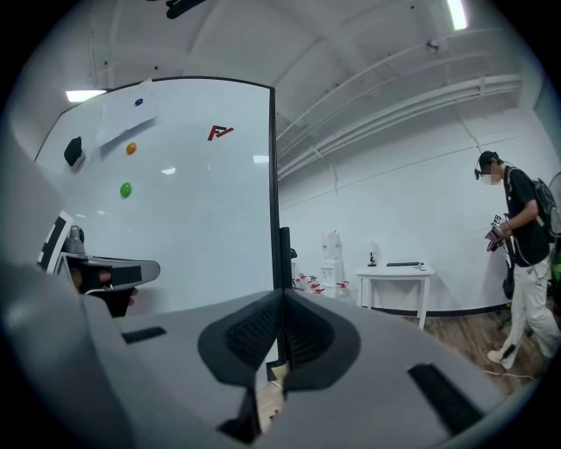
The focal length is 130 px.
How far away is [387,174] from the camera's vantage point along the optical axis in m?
1.708

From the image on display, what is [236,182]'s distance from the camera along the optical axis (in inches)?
11.11

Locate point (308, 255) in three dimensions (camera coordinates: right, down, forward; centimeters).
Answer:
(53.5, 67.3, 275.4)

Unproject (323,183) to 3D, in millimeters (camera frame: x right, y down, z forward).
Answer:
(853, -843, 2637)

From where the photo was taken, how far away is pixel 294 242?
120.69 inches

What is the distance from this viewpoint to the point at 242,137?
309mm

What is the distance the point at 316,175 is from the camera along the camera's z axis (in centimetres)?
279.6

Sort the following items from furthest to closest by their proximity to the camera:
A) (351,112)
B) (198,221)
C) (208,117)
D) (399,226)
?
(351,112) → (399,226) → (208,117) → (198,221)

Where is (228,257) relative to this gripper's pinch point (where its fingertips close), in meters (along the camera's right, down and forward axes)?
(-0.102, 0.013, 0.143)

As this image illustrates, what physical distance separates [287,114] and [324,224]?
2.463 meters

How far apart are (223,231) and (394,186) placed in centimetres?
235.6

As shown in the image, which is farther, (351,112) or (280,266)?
(351,112)

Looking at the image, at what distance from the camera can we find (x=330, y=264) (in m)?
2.045

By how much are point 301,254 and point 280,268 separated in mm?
2696

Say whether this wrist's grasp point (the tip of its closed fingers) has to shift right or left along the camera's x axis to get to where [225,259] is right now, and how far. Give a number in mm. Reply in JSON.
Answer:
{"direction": "left", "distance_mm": 107}

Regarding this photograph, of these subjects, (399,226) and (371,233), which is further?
(371,233)

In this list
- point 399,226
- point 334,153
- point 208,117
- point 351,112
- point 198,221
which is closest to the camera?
point 198,221

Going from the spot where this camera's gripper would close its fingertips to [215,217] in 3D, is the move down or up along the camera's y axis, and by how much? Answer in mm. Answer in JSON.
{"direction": "up", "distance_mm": 67}

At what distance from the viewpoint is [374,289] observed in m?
1.733

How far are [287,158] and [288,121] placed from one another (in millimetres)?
843

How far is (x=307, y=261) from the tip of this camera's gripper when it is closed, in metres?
2.794

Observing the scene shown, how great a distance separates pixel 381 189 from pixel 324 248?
1386 millimetres

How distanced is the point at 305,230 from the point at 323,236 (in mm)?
528

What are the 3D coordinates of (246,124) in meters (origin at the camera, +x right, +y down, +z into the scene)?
(-0.104, -0.288, 0.321)

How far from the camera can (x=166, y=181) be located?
0.224 m

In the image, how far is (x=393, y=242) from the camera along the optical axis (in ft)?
5.302

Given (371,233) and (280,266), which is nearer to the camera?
(280,266)
